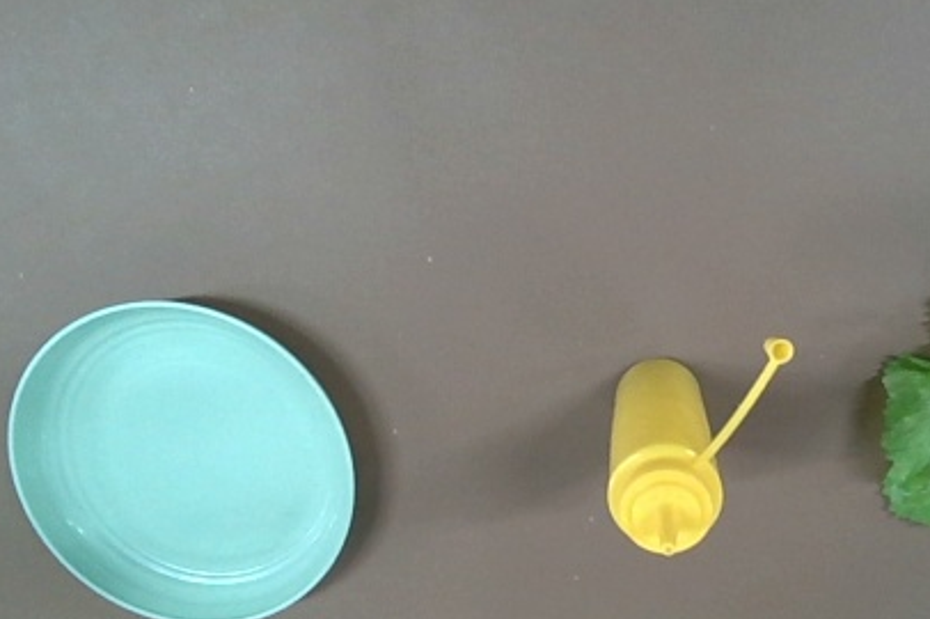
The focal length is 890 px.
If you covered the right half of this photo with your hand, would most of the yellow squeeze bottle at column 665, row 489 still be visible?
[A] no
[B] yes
[A]
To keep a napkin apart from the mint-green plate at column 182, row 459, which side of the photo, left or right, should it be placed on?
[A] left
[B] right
[B]
